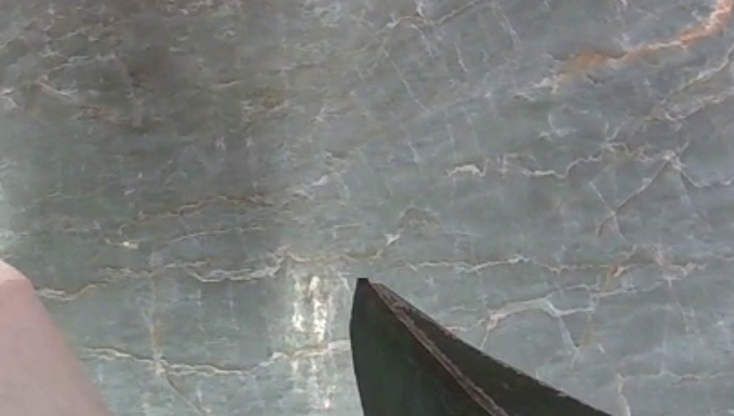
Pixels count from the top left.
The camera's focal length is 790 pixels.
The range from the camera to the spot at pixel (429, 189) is 34.3 centimeters.
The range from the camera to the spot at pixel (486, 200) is 34.7 centimeters.
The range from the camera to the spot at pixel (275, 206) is 33.1 centimeters.
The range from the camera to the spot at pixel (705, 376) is 36.4 centimeters.
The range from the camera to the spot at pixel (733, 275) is 36.6 centimeters.
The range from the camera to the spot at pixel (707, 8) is 36.5 centimeters.
